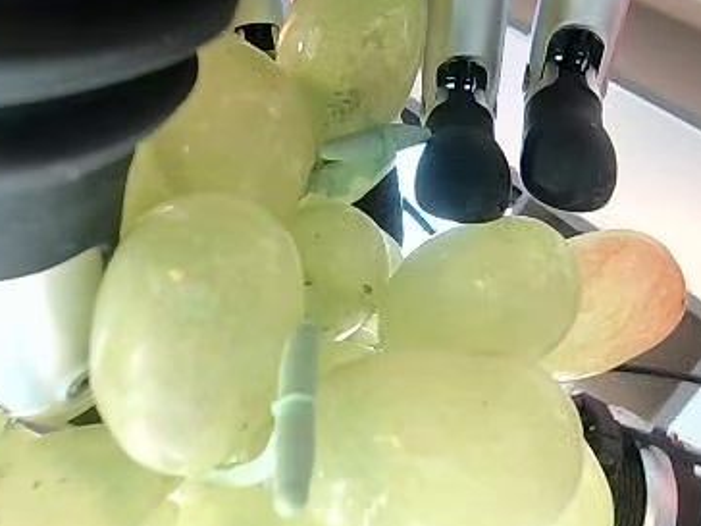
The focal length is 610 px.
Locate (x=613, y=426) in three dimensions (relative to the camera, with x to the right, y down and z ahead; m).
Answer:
(0.118, 0.073, 0.270)

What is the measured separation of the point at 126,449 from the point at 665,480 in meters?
0.250

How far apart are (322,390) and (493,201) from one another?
2.11 inches

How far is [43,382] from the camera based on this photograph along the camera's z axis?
3.13 inches

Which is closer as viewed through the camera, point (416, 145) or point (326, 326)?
point (326, 326)

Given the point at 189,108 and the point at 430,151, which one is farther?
the point at 430,151

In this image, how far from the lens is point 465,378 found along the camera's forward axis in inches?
2.82

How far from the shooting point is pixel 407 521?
0.223ft

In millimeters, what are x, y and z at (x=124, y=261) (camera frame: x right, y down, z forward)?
(-26, 0, 73)

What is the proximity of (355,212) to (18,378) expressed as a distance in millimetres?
49

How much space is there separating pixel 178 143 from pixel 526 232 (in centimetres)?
4.8

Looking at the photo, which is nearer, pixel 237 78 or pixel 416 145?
pixel 237 78

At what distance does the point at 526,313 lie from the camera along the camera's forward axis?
0.079 m

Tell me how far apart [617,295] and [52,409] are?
0.086 m

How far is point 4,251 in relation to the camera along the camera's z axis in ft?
0.213

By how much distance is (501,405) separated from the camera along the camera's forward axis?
70 millimetres

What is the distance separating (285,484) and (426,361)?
0.022 metres

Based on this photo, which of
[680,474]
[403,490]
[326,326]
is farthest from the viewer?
[680,474]

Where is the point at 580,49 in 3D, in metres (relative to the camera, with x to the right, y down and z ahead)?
(0.048, -0.045, 0.123)

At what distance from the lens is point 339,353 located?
8.0 cm

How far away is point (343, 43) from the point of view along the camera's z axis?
0.093 metres

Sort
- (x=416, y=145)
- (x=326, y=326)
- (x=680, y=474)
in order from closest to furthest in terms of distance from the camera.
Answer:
(x=326, y=326), (x=416, y=145), (x=680, y=474)

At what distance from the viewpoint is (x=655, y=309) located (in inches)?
4.11
